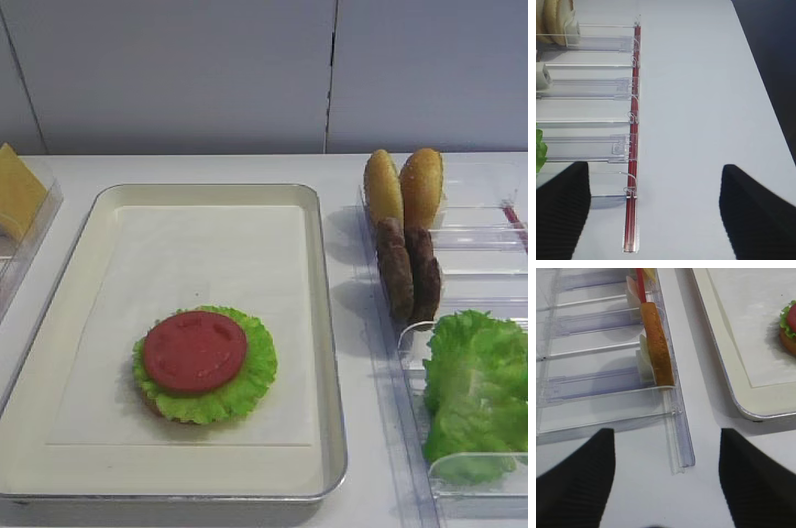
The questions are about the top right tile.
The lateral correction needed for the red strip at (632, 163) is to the left.
